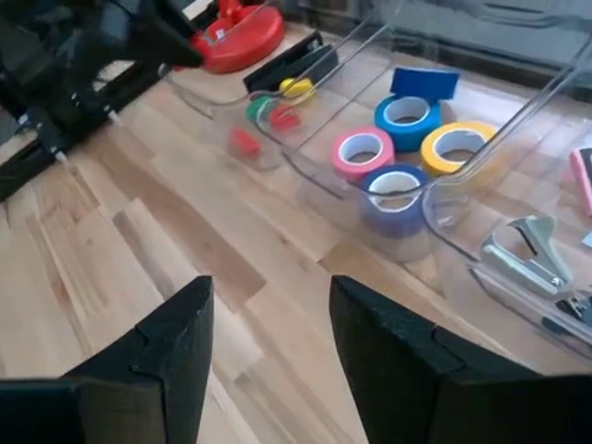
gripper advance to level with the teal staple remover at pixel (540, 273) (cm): 15.1
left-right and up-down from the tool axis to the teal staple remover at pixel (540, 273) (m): right: 0.201, then down: 0.075
